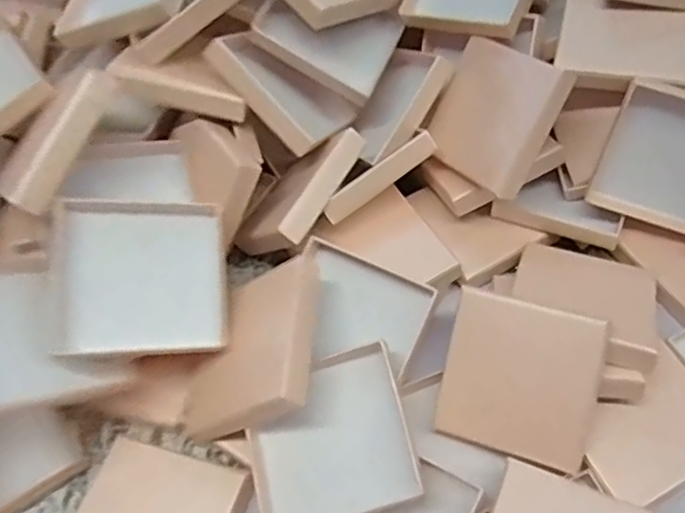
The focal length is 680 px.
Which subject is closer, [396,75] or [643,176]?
[643,176]

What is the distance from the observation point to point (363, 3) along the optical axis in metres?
0.381

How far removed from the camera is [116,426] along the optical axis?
380 mm

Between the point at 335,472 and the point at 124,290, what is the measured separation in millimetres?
230

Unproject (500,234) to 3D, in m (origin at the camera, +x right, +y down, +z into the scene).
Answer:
(0.095, -0.013, 0.398)

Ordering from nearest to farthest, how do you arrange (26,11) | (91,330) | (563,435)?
(563,435), (26,11), (91,330)

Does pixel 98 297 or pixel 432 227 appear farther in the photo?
pixel 98 297

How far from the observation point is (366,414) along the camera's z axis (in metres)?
0.337

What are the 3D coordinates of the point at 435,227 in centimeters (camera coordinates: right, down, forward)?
(5.6, -1.7, 39.9)

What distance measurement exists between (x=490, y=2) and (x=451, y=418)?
0.260m

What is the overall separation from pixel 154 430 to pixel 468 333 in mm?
172

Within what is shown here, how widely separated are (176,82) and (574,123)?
0.229 meters

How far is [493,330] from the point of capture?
33.6 cm

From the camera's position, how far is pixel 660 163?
0.363 metres

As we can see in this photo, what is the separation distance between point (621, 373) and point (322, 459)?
0.151 metres

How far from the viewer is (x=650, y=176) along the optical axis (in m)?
0.369

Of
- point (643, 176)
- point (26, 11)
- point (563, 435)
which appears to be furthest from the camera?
point (26, 11)

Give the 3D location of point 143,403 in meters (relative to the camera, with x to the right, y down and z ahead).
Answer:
(-0.103, 0.077, 0.377)

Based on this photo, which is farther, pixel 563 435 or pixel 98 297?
pixel 98 297

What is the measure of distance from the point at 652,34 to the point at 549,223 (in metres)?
0.119

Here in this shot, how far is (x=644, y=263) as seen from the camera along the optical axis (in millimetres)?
378

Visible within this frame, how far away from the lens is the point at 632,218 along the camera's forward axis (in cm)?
37.8

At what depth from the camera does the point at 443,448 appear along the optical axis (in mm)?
345
